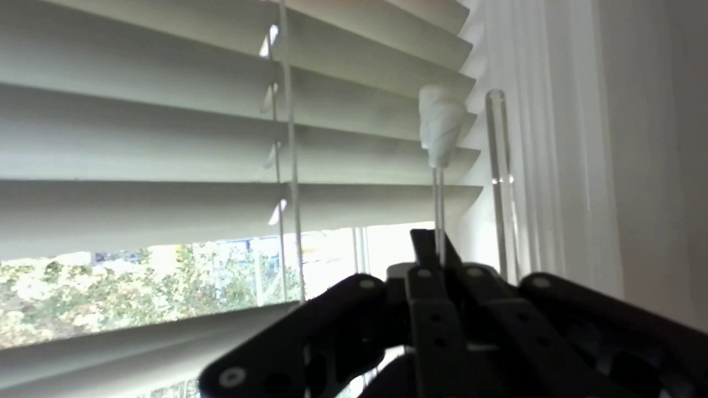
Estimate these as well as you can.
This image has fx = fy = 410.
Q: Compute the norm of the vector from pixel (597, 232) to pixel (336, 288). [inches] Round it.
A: 8 inches
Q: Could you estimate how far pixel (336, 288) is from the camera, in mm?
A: 118 millimetres
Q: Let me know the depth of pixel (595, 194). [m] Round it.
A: 0.25 metres
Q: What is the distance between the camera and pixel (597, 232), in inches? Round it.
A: 10 inches
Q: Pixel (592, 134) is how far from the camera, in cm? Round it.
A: 25 centimetres
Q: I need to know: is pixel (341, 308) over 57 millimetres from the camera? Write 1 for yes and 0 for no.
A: 1
